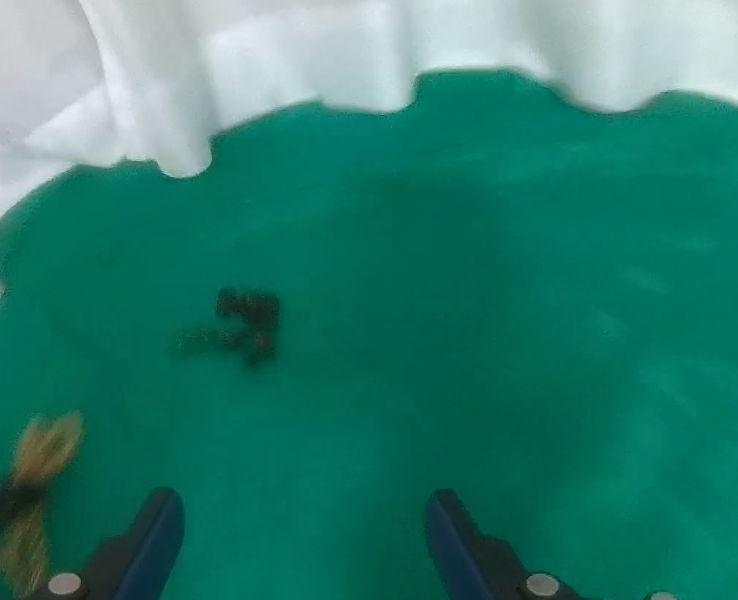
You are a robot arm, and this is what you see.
How far off is the spot at (191, 541) from whoever took this picture? Report lengths in mm.
162mm

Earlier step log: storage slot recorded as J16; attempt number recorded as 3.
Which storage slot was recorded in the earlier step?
Slot J16

Which of the spot at (224, 96) and the point at (47, 446) is the camera farther from?
The spot at (224, 96)

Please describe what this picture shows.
A blurry view past two dark gripper fingers shows a green surface bordered by white draped material, with a small dark item and a partly visible tan item resting on it.

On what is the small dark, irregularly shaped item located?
The small dark item is on the green surface.

How far are the spot at (661, 325) and the point at (47, 446) from each other? Report lengths in mm.
329mm

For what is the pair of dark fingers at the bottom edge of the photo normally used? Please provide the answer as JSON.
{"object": "gripper fingers", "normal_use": "grasping and holding objects"}

